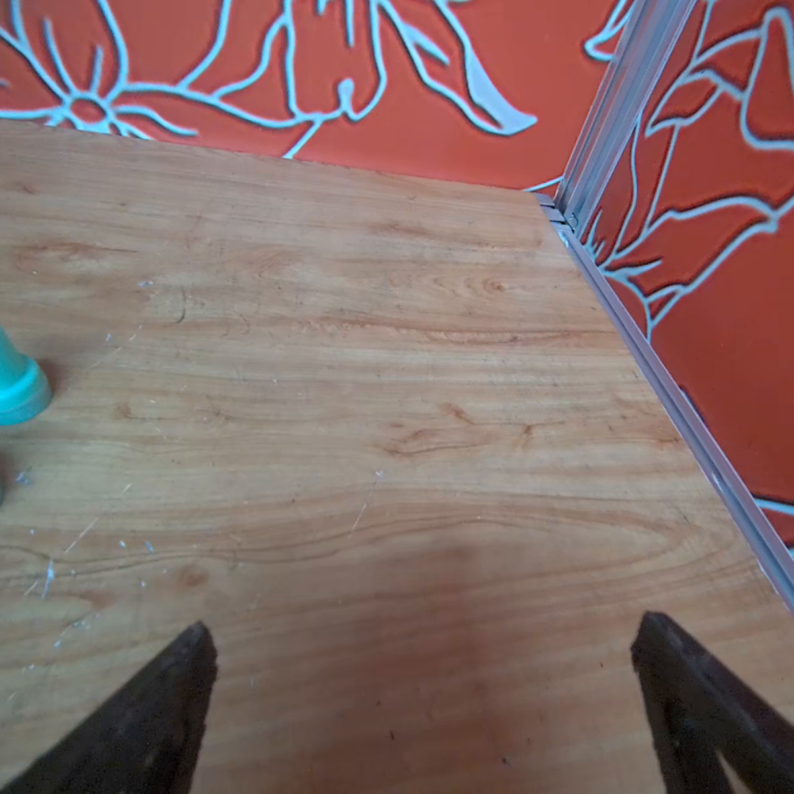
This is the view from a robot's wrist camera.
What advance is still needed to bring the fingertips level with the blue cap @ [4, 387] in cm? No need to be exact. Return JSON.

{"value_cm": 10}

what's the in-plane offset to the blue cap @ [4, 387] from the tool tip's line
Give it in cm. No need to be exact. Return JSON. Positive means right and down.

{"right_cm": -17, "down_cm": -1}

